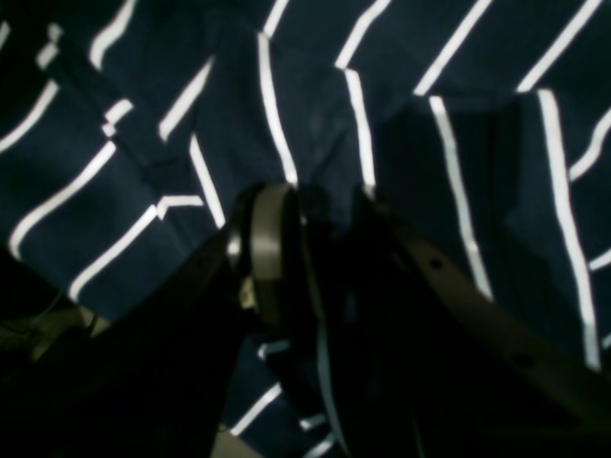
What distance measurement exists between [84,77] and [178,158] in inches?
1.83

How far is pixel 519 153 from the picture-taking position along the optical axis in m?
0.111

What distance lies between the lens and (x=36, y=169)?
0.441 feet

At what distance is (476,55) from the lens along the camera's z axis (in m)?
0.116

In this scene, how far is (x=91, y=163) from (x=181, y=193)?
0.037 m

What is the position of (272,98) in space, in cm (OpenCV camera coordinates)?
(-1.1, -4.3, 11.4)

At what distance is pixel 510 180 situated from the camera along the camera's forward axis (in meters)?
0.108

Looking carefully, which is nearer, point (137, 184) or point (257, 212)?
point (257, 212)

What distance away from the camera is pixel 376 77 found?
4.40 inches

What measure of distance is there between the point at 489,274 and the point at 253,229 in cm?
7.8

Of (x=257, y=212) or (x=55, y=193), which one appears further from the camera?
(x=55, y=193)

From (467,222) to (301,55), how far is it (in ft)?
0.255

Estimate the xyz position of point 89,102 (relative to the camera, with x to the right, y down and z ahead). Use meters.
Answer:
(-0.081, -0.047, 0.133)

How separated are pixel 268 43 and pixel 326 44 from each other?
0.020 meters

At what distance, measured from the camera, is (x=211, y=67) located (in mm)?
126

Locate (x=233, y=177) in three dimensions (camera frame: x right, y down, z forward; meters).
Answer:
(-0.025, -0.018, 0.121)

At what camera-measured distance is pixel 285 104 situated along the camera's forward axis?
4.45 inches

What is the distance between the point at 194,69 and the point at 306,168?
57 mm

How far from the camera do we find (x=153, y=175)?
133 millimetres

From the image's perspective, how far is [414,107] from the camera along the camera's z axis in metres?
0.110
